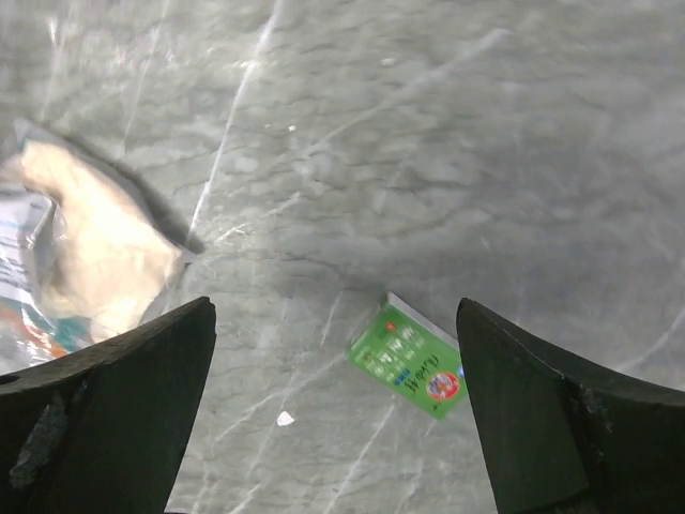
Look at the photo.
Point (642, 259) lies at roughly 8 in from the camera.
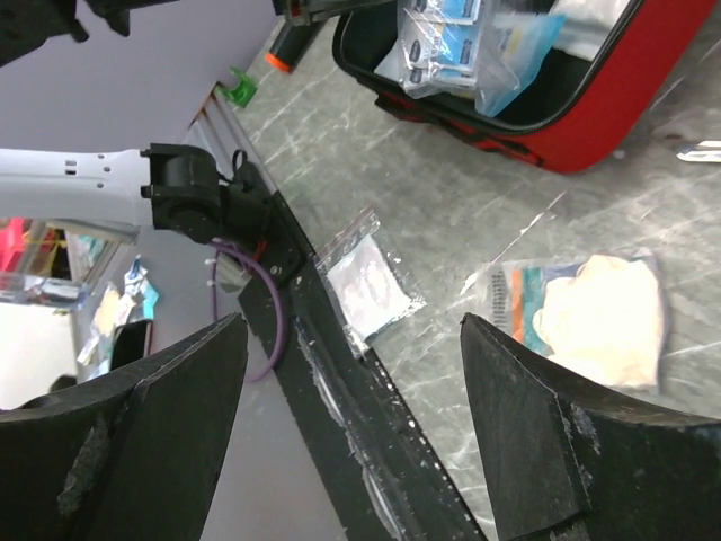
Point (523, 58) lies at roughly 12 in from the camera.
